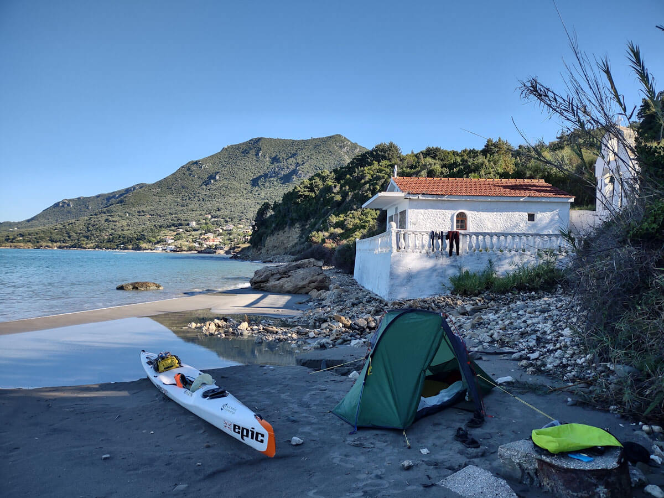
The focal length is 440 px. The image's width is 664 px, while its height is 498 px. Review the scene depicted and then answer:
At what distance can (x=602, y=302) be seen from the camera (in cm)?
595

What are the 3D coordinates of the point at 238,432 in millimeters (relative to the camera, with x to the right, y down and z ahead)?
(-1141, 2252, 5336)

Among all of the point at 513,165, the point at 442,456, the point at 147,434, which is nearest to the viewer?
the point at 442,456

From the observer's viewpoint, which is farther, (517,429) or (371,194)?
(371,194)

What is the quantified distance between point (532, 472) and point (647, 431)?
73.2 inches

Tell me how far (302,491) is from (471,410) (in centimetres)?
302

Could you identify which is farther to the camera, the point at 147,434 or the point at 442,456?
the point at 147,434

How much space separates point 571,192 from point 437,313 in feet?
88.6

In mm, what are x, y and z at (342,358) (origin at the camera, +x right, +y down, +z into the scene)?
(233, 2372, 9414)

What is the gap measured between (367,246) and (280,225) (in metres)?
48.3

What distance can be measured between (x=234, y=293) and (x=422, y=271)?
1350 centimetres

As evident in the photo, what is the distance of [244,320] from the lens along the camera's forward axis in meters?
15.5

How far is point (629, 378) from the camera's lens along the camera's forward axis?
17.7 ft

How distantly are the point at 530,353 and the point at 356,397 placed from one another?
13.4 feet

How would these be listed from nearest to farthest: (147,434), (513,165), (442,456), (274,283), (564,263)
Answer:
1. (442,456)
2. (147,434)
3. (564,263)
4. (274,283)
5. (513,165)

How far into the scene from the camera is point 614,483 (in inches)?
147

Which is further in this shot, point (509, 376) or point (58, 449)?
point (509, 376)

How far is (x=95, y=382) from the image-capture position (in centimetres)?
874

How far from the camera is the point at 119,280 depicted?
36344mm

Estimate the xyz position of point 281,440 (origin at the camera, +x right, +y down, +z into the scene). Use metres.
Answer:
(-0.64, 2.43, 5.52)

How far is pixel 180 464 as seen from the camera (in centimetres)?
492

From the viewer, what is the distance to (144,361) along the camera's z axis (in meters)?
8.88

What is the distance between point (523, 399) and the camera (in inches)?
253
